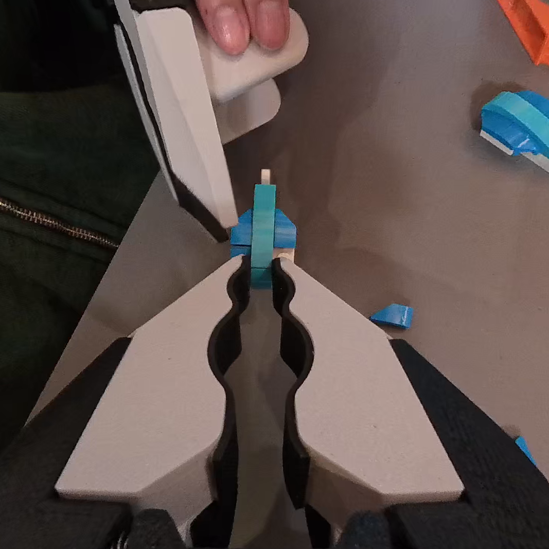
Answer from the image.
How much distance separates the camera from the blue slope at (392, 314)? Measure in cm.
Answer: About 16.3 centimetres from the camera.
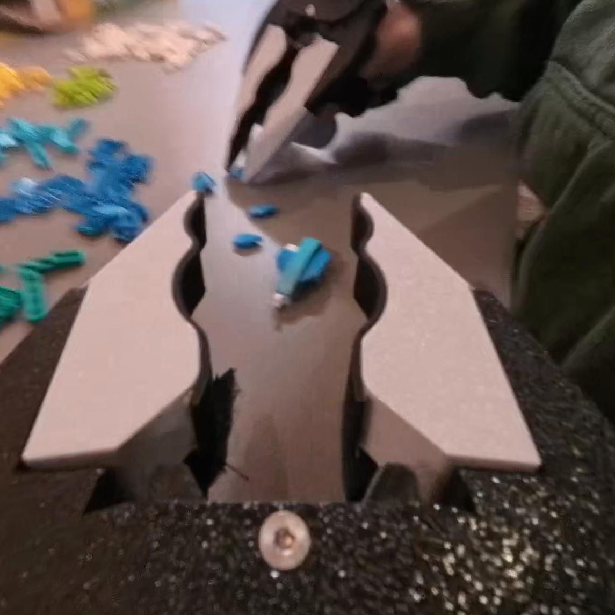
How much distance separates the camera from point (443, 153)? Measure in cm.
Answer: About 32.1 centimetres from the camera.
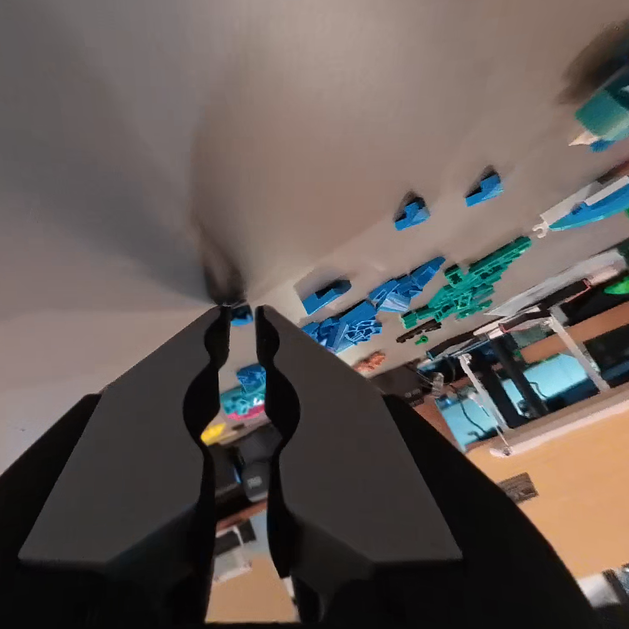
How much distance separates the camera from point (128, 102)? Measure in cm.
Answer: About 6.5 centimetres from the camera.
